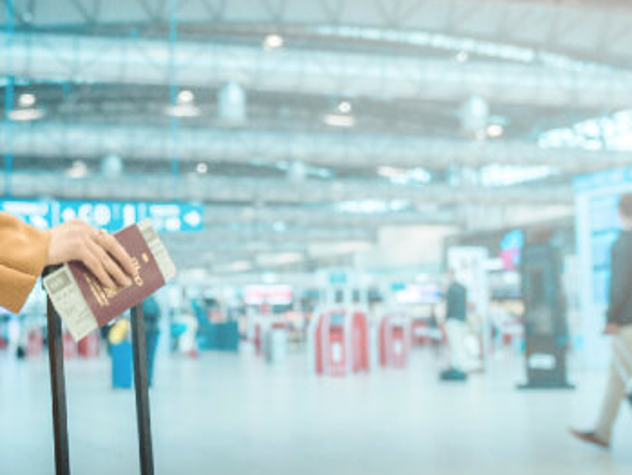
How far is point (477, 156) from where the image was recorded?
22.1 meters

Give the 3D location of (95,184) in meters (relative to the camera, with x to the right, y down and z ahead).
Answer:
(-4.49, -1.08, 20.97)

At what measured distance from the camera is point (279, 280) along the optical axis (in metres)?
36.4

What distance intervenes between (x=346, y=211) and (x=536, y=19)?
34.3ft

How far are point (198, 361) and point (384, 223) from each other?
1175 centimetres

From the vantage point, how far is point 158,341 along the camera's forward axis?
87.1 feet

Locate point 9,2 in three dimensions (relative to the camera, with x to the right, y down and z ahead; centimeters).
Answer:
(-358, -275, 1195)

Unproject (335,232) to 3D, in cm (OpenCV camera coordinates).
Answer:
(59, -17, 3617)

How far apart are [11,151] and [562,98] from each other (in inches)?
347

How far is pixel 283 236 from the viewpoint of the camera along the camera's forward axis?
33.4 metres

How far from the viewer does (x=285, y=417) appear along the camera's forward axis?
28.3ft

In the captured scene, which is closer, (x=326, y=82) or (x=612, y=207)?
(x=612, y=207)

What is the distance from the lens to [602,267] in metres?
12.4

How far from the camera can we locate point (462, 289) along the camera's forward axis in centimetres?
1417

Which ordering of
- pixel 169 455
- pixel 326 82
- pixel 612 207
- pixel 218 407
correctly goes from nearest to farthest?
1. pixel 169 455
2. pixel 218 407
3. pixel 612 207
4. pixel 326 82

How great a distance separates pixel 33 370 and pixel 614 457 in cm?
1327

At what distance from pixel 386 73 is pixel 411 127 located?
11759 millimetres

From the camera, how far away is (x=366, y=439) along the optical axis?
712cm

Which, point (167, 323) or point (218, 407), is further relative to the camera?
point (167, 323)

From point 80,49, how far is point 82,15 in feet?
1.59

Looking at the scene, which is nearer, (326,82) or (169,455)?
(169,455)

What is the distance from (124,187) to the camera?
22.1 metres

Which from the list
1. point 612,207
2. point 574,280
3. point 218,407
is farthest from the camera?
point 574,280
